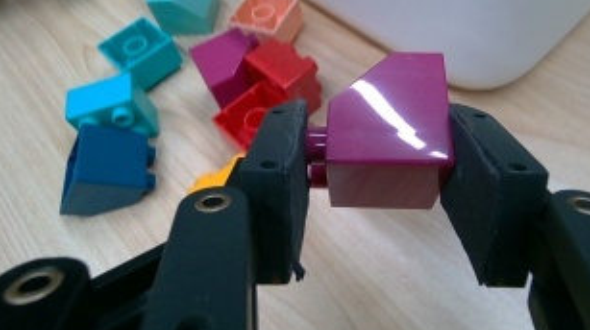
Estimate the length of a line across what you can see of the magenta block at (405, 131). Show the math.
Physical size ≈ 2.8 cm
Edge pixels: (327, 131), (448, 131)
Size in pixels = 448 − 327 = 121 px
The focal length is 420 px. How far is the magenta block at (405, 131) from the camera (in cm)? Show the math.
Depth = focal length × physical size ÷ size in pixels = 420 × 2.8 ÷ 121 = 9.7 cm
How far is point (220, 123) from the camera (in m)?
0.196
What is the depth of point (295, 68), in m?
0.198
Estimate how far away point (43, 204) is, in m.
0.203
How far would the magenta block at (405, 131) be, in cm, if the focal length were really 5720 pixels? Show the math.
Depth = focal length × physical size ÷ size in pixels = 5720 × 2.8 ÷ 121 = 132.4 cm
